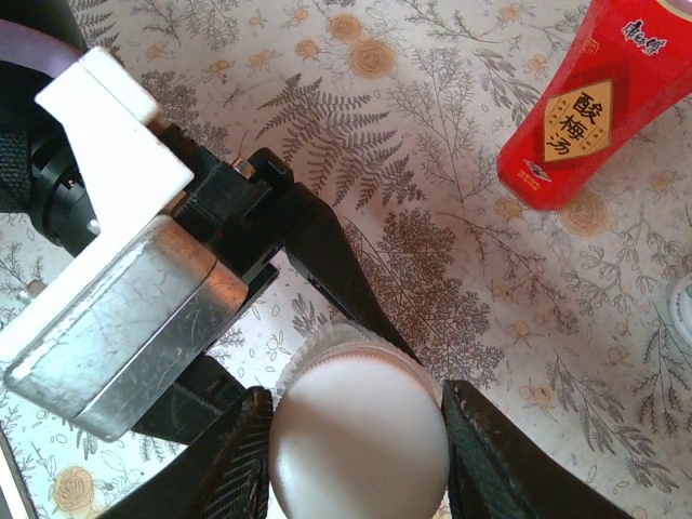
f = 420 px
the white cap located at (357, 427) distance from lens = 3in
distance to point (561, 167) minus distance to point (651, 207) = -2in
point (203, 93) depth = 14in
